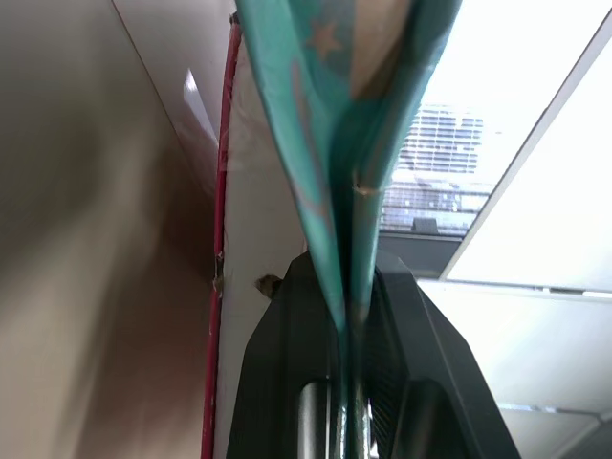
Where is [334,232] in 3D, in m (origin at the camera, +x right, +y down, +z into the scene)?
(0.005, 0.000, 0.064)

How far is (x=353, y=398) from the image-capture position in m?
0.07

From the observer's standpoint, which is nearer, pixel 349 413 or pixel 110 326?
pixel 349 413

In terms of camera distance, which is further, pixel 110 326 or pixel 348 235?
pixel 110 326

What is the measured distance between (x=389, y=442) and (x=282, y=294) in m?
0.03

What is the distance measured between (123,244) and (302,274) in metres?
0.06

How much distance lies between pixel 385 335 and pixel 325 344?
0.43 inches

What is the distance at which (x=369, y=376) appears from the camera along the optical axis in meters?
0.07

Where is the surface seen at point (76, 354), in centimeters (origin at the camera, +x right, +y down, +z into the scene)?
(-5.8, 3.2, 9.5)

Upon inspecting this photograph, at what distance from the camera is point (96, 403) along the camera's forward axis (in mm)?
102

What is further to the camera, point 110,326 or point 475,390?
point 110,326

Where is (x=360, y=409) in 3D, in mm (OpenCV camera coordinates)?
(10, 34, 72)

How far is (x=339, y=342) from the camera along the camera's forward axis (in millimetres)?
69

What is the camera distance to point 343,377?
0.07 metres

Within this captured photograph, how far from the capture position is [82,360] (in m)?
0.10

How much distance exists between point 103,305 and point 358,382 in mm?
73

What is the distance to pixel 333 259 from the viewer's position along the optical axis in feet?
0.21

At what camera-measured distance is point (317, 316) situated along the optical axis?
0.07 m

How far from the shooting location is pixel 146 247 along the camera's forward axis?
115mm
